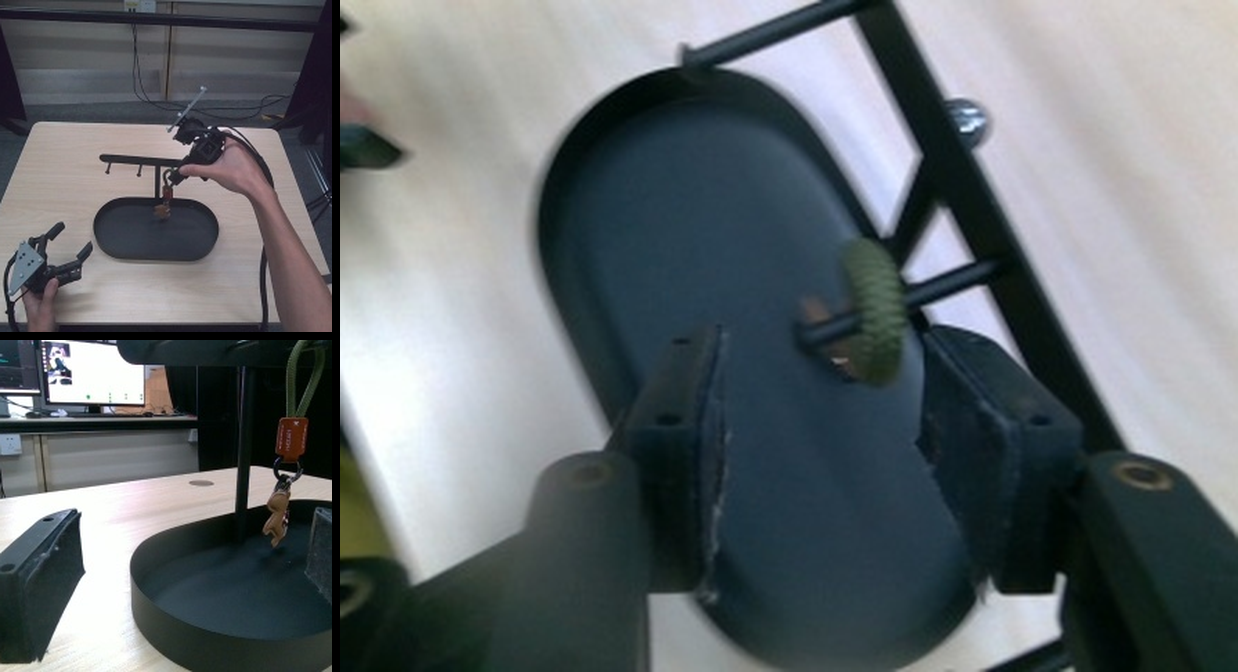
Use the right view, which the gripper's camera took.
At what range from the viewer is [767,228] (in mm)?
312

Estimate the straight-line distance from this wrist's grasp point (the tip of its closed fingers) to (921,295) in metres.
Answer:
0.026

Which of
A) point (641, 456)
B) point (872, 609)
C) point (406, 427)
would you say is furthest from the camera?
point (406, 427)

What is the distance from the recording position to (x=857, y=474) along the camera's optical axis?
0.967 feet

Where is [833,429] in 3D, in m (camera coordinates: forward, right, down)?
(0.298, 0.021, 0.046)

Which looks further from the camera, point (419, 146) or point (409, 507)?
point (419, 146)

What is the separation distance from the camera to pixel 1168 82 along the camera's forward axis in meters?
0.314

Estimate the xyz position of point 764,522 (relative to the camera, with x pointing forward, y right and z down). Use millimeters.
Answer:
(294, -12, 90)

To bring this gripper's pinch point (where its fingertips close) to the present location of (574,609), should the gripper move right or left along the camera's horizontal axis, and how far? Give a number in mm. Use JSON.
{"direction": "left", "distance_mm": 23}

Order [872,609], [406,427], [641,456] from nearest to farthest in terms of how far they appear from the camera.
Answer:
[641,456], [872,609], [406,427]

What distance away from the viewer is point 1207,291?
0.987 ft

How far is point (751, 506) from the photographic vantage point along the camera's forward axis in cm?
29.6

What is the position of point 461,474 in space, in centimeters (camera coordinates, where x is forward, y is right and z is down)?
(30.5, -16.7, 7.1)

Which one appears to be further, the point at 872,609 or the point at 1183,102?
the point at 1183,102

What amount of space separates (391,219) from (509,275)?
0.249ft

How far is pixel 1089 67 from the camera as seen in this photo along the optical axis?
12.48 inches

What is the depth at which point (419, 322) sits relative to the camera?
0.316 metres

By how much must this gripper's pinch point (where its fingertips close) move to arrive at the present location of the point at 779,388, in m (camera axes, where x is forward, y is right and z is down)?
(0.189, -0.010, 0.019)

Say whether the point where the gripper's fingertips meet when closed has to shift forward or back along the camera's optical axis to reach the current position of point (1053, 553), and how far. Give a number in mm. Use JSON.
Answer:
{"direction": "back", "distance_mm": 41}

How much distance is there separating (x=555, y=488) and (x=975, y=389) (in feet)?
0.169

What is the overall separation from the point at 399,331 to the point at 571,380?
0.098m

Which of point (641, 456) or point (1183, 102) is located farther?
point (1183, 102)

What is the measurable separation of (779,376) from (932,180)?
7.16 inches

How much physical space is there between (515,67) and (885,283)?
302mm

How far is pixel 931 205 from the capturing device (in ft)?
0.570

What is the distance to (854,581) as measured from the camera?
0.948ft

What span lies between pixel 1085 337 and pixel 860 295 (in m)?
0.219
